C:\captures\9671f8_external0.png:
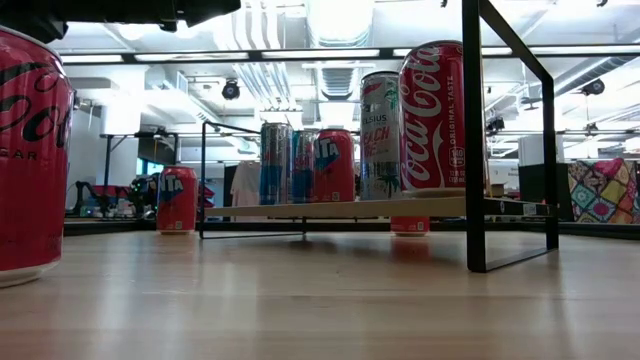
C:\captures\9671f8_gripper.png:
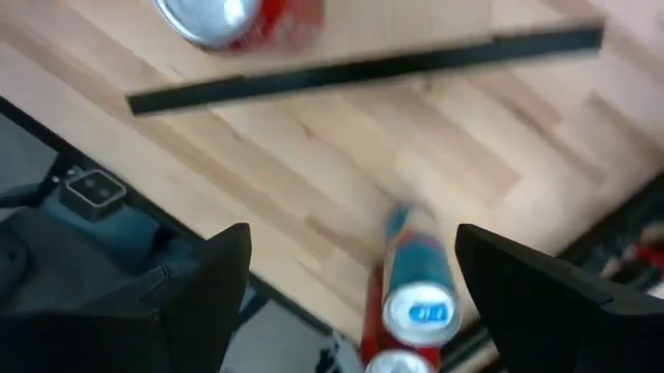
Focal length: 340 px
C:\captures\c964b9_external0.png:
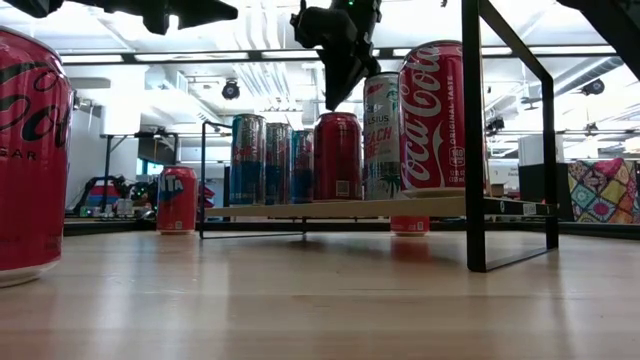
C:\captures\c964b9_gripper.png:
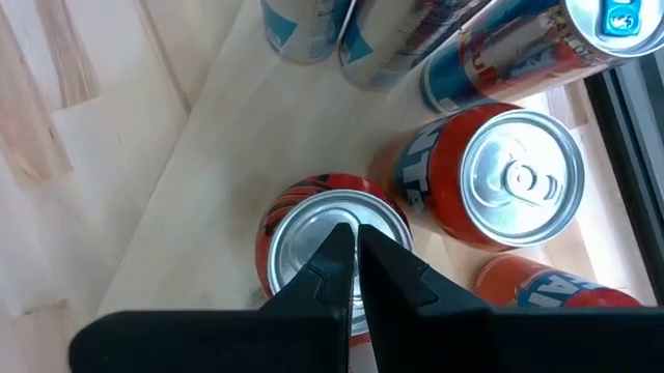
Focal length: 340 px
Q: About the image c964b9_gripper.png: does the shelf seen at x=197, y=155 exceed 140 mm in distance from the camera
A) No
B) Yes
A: B
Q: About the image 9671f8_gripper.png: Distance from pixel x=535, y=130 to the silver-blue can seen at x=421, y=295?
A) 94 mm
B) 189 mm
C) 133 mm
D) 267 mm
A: B
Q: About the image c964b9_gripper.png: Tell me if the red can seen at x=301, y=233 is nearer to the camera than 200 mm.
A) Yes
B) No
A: A
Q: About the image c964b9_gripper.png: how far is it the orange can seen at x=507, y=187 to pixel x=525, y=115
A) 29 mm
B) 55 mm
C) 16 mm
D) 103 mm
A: A
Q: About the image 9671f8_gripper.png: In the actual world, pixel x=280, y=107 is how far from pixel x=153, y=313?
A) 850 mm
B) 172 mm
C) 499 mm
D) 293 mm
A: D
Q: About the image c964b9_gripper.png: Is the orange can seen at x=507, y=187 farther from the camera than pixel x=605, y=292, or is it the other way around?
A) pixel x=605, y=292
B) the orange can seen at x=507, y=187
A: A
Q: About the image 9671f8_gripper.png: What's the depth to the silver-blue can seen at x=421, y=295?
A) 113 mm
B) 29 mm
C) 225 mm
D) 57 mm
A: C
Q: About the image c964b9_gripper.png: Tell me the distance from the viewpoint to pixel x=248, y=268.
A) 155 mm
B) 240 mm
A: B
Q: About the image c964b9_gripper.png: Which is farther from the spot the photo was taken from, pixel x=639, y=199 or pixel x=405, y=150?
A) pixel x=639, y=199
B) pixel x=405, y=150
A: A
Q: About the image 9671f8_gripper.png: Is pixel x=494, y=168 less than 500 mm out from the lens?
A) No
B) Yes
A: B
